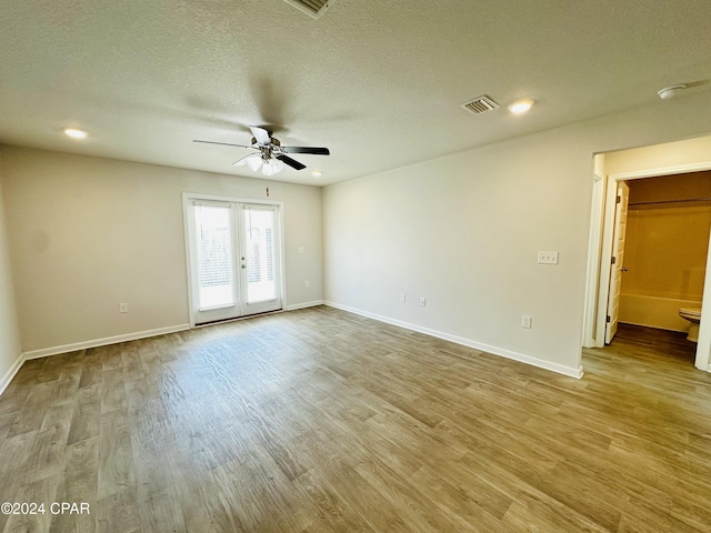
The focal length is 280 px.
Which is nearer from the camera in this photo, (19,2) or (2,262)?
(19,2)

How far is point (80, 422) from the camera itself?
2197 millimetres

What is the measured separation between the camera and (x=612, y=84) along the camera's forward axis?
2.01m

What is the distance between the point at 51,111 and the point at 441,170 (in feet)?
13.2

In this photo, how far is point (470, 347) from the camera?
143 inches

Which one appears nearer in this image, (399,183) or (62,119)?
(62,119)

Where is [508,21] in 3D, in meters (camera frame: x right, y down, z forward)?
(0.78, -1.25, 1.42)

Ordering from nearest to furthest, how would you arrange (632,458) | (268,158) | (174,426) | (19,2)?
(19,2), (632,458), (174,426), (268,158)

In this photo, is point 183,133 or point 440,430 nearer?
point 440,430

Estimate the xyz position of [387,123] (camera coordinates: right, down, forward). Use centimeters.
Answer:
(31, -138, 270)

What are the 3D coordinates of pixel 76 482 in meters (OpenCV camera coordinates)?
(-1.65, 1.28, 1.64)

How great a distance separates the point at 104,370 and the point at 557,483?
4197mm

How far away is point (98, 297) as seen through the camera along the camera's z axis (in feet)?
12.3

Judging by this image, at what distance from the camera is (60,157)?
3.45 meters

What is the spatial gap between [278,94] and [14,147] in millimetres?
3485

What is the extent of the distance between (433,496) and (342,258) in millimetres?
4388

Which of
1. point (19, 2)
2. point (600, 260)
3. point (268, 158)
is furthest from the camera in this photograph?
point (600, 260)

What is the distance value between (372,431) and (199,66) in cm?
277

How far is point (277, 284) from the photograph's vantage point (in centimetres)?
553

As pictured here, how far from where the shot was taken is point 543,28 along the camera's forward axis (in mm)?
1468

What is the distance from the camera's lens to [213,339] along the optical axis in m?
4.05

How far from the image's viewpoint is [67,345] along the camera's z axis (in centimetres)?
359

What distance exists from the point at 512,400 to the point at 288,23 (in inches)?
124
